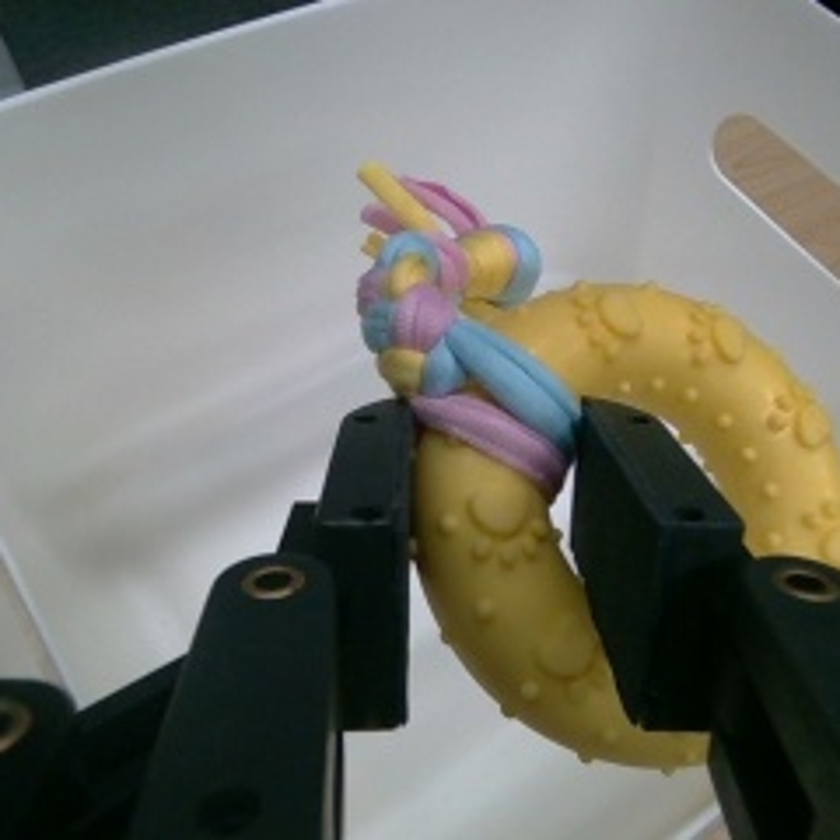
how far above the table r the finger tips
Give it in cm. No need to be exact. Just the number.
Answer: 16
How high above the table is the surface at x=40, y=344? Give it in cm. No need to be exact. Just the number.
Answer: 8
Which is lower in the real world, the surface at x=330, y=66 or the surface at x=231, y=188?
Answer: surface at x=231, y=188
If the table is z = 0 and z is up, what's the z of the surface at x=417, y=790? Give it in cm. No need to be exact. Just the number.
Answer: 0
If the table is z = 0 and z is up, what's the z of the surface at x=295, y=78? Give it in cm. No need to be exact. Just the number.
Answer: 13
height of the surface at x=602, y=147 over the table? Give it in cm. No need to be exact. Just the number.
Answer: 7
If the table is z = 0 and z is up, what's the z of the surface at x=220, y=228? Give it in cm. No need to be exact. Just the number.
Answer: 9
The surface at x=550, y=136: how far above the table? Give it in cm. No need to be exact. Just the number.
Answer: 8
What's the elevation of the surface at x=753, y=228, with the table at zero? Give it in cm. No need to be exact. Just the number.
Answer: 8
